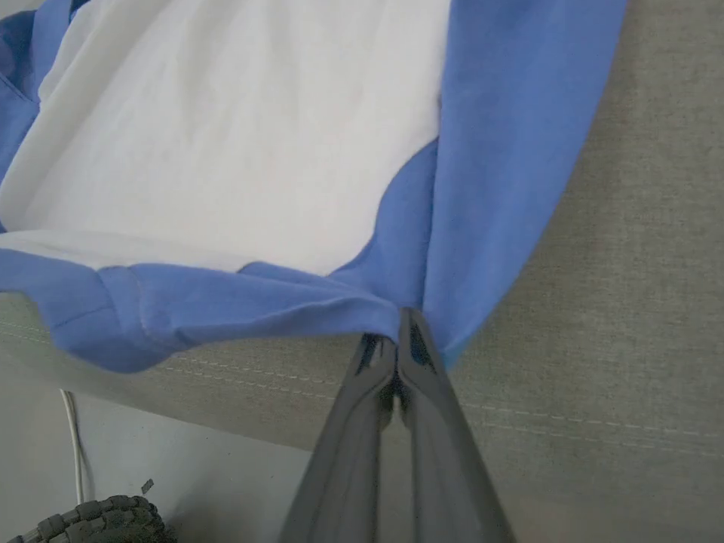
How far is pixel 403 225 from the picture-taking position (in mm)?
152

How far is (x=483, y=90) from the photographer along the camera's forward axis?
0.511ft

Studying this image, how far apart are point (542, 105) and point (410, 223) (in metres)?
0.073

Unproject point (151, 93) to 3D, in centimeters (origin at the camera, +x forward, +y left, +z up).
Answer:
(23.9, 13.0, 11.0)

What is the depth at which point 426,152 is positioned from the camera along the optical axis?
0.162 metres

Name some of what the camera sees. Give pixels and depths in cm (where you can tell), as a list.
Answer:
- garment (219,135): 21.4 cm
- white cable (77,461)

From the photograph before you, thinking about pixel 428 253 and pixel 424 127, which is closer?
pixel 428 253

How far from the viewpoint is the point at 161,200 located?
216 millimetres

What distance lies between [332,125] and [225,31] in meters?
0.109

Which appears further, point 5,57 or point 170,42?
point 5,57

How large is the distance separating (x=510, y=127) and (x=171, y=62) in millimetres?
212

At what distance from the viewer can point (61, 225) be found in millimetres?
237

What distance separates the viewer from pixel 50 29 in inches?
11.47

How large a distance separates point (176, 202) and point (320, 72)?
106 mm

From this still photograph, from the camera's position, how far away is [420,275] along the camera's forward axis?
0.465ft

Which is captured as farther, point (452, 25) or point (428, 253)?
point (452, 25)

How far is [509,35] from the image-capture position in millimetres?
160

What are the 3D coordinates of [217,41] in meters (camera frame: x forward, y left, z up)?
(0.233, 0.088, 0.141)
